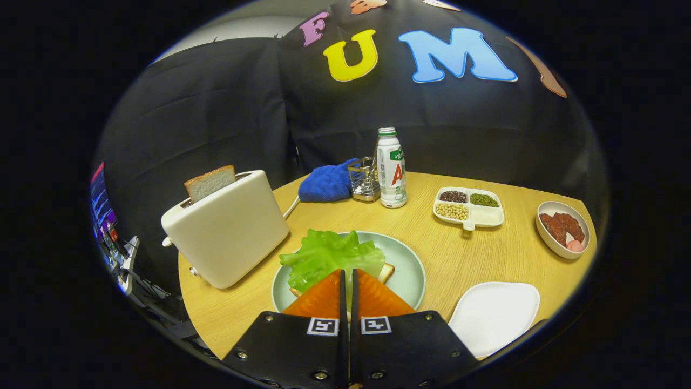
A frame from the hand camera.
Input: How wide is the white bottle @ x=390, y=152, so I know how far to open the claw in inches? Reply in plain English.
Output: From the image, the width of the white bottle @ x=390, y=152 is estimated at 2.3 in.
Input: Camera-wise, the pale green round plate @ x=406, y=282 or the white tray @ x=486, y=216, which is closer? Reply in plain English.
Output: In the comparison between the pale green round plate @ x=406, y=282 and the white tray @ x=486, y=216, the closer to the camera is the pale green round plate.
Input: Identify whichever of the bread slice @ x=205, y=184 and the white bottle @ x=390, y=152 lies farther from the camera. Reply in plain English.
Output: Seen from the camera, of the bread slice @ x=205, y=184 and the white bottle @ x=390, y=152 the further one is the white bottle.
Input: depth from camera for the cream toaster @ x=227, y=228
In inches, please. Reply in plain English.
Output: The depth of the cream toaster @ x=227, y=228 is 8.6 in.
